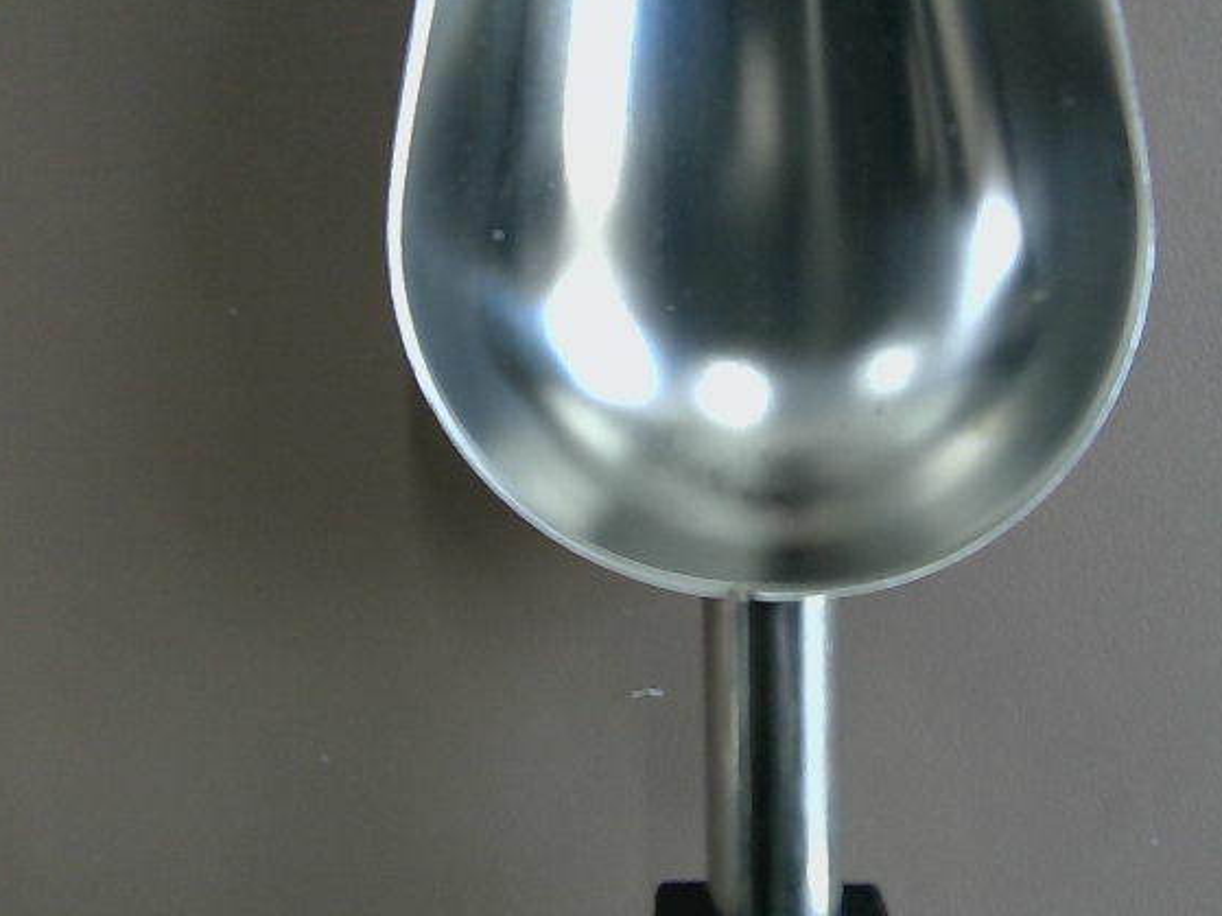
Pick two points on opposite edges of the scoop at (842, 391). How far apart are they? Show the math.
Actual size ≈ 8.8 cm
Endpoints: (422, 391), (1118, 391)
Apparent size = 1118 − 422 = 696 px
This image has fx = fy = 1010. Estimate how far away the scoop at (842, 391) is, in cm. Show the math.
Depth = focal length × actual size / apparent size = 1010 × 8.8 / 696 = 12.8 cm
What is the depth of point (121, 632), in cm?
18.0
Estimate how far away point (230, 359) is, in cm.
17.4
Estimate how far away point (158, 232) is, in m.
0.171
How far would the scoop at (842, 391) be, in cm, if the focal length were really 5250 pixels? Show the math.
Depth = focal length × actual size / apparent size = 5250 × 8.8 / 696 = 66.4 cm
